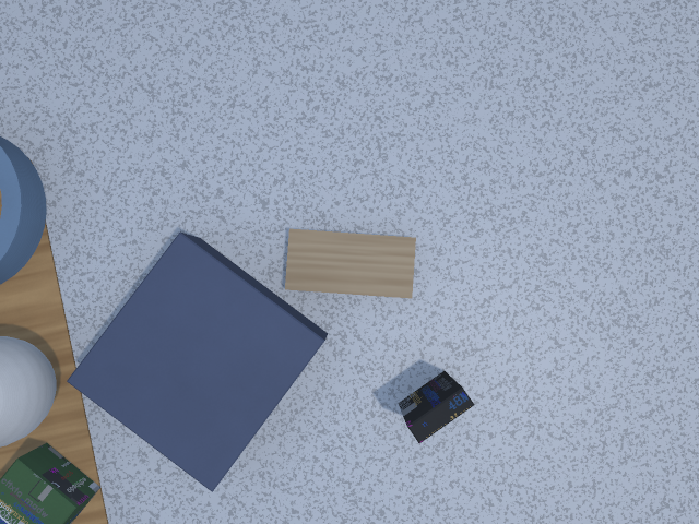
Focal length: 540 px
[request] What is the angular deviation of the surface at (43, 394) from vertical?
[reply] approx. 7 degrees
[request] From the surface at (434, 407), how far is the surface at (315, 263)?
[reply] approx. 0.101 meters
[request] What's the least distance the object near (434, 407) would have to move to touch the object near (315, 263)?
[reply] approx. 0.046 meters
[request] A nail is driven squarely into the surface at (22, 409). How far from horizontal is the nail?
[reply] approx. 29 degrees
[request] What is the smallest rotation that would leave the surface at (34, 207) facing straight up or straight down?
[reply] approx. 90 degrees
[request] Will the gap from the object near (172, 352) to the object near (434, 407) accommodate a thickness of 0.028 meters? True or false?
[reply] true
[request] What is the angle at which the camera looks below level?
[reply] approx. 88 degrees
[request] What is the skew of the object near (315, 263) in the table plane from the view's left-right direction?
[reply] approx. 4 degrees
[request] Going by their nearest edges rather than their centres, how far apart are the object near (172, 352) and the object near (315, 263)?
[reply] approx. 0.006 meters
